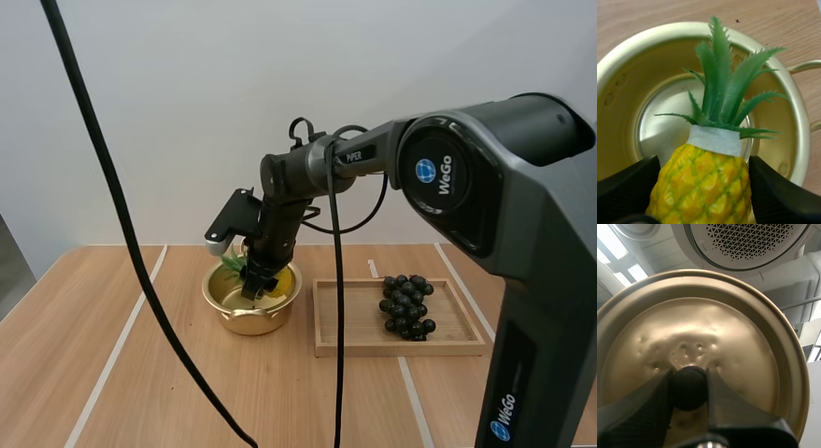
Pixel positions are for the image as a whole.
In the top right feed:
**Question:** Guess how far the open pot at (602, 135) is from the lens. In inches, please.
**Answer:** 5.3 in

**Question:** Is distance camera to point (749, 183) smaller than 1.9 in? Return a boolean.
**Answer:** false

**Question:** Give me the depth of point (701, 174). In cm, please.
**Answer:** 8.4 cm

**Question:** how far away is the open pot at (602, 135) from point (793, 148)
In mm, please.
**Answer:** 141 mm

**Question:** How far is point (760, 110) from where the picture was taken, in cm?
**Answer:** 17.9 cm

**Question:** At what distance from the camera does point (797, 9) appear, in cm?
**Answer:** 22.3 cm

